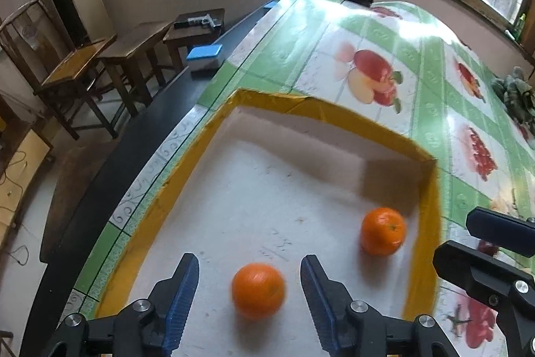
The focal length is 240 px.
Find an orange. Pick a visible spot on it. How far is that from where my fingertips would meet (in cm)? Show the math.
Where the fingertips would meet: pixel (248, 266), depth: about 13.1 cm
Orange: pixel (259, 290), depth: about 13.2 cm
Forward = object depth - fingertip depth = 13.2 - 13.1 = 0.1 cm
Right of the fingertips: about 0.6 cm
Down from the fingertips: about 1.5 cm
Distance = sqrt(forward^2 + right^2 + down^2) = sqrt(0.1^2 + 0.6^2 + 1.5^2) = 1.6 cm
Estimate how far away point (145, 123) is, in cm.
23.4
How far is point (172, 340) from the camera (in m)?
0.071
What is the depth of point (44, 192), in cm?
107.4
